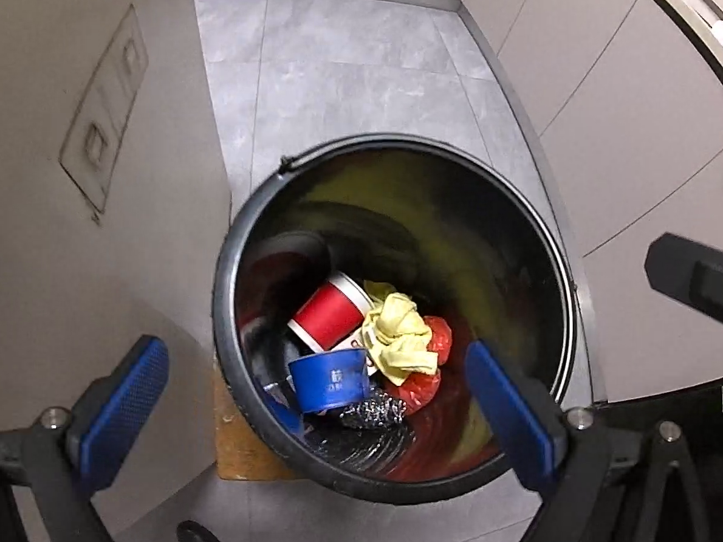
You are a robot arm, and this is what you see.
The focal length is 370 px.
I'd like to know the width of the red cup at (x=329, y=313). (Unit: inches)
about 2.4 in
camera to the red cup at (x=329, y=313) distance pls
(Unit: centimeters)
about 40.1 cm
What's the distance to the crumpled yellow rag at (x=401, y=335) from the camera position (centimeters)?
about 38.1 cm
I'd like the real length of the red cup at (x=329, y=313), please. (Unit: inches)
about 3.4 in
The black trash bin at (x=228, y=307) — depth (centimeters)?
about 21.0 cm
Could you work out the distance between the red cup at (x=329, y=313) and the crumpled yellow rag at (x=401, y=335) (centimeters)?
about 8.2 cm
